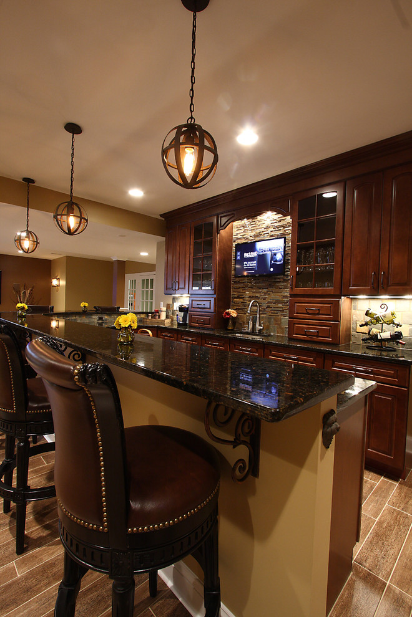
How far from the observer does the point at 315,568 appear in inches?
35.6

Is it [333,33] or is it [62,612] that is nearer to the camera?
[62,612]

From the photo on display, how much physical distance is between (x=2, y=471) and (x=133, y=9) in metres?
2.63

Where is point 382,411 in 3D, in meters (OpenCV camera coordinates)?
(1.40, 0.81, 2.29)

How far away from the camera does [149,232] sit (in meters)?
5.23

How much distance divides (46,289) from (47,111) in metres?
9.22

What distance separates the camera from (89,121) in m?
2.42

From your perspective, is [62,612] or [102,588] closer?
[62,612]

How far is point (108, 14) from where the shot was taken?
1.51 metres

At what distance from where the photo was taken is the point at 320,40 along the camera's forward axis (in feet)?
5.31

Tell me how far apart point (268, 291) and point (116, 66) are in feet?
9.48

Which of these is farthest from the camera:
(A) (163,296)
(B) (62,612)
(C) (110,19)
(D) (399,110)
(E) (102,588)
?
(A) (163,296)

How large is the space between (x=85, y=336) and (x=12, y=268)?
981cm

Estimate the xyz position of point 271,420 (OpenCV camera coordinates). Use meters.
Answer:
(0.14, 0.24, 0.61)

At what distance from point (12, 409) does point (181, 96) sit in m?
2.29

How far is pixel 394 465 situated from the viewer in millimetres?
2238

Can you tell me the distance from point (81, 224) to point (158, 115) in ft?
4.24

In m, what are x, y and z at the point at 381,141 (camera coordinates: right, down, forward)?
(1.54, -1.47, 2.54)

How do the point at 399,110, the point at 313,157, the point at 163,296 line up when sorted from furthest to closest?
1. the point at 163,296
2. the point at 313,157
3. the point at 399,110

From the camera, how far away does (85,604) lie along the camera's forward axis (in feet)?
3.98

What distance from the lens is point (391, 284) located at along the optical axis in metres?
2.55

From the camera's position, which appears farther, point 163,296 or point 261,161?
point 163,296

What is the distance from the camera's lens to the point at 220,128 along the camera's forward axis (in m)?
2.47
